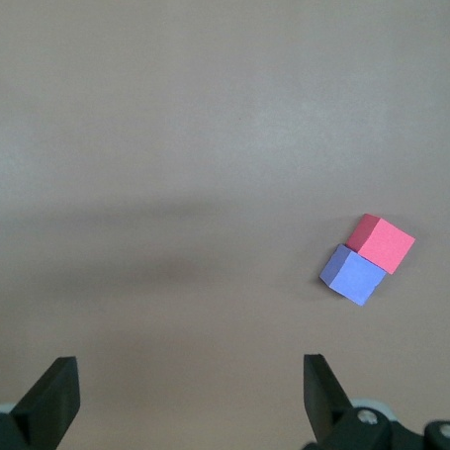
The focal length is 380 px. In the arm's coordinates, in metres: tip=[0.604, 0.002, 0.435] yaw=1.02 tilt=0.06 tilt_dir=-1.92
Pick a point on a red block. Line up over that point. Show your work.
Red block: at (385, 242)
Going straight down, the gripper lands at: (225, 224)
Offset right in the picture ≈ 0.227 m
Offset up in the picture ≈ -0.020 m
Picture right, in the arm's axes = (cos(yaw), sin(yaw)) = (cos(1.02), sin(1.02)) = (0.523, 0.852)
Picture up, in the arm's axes = (-sin(yaw), cos(yaw)) = (-0.852, 0.523)
Move = offset right × picture right + offset up × picture up = 0.227 × (0.523, 0.852) + (-0.020) × (-0.852, 0.523) = (0.136, 0.183) m
New position = tip + move = (0.604, 0.002) + (0.136, 0.183) = (0.740, 0.185) m
Distance to move = √(0.136² + 0.183²) = 0.228 m
Lined up to begin with (within 0.02 m)? 0.228 ≥ 0.02, so no
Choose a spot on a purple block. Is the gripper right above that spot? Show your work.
Purple block: at (353, 274)
Going straight down, the gripper lands at: (225, 224)
Offset right in the picture ≈ 0.183 m
Offset up in the picture ≈ -0.065 m
Picture right, in the arm's axes = (cos(yaw), sin(yaw)) = (cos(1.02), sin(1.02)) = (0.523, 0.852)
Picture up, in the arm's axes = (-sin(yaw), cos(yaw)) = (-0.852, 0.523)
Move = offset right × picture right + offset up × picture up = 0.183 × (0.523, 0.852) + (-0.065) × (-0.852, 0.523) = (0.151, 0.122) m
New position = tip + move = (0.604, 0.002) + (0.151, 0.122) = (0.755, 0.124) m
Distance to move = √(0.151² + 0.122²) = 0.194 m
Lined up (within 0.02 m)? 0.194 ≥ 0.02, so no
